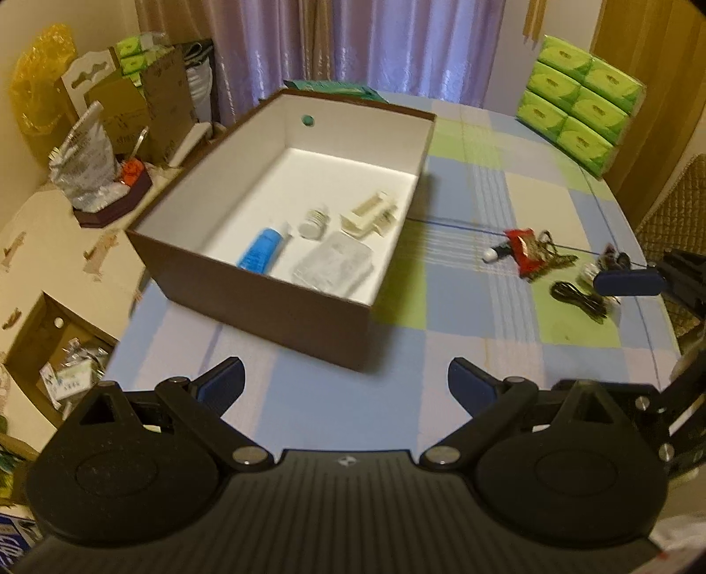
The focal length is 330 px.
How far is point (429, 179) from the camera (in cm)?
51.0
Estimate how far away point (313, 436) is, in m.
0.28
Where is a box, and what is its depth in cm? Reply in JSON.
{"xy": [302, 150], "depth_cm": 54.0}
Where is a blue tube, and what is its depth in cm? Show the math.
Pixel: (268, 243)
Endpoints: (254, 239), (277, 255)
Span in the image = √((277 − 254)² + (255 − 239)²) = 28 px
Physical span ≈ 3.4 cm
Distance = focal length × physical span / span in the image = 330 × 3.4 / 28 = 40.1 cm
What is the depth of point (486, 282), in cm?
39.1
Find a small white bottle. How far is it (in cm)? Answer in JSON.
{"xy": [312, 228], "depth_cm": 40.6}
